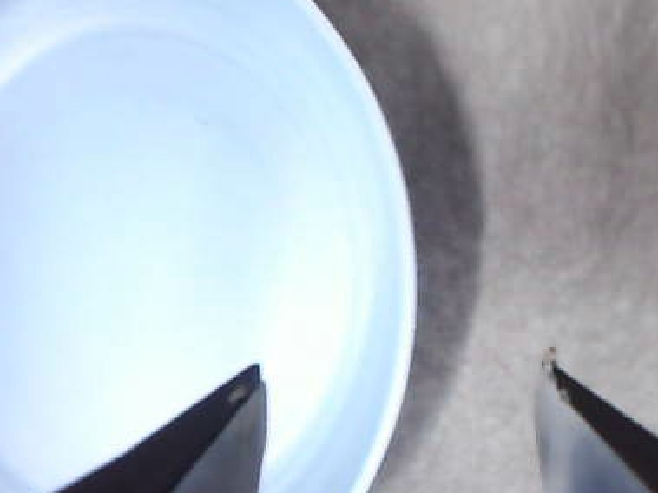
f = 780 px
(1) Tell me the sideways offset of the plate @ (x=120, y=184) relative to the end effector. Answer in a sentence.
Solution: Centering the tool tip on the plate @ (x=120, y=184) calls for a sideways translation of 8.5 cm to the left.
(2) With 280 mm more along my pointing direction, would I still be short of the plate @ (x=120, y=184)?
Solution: No.
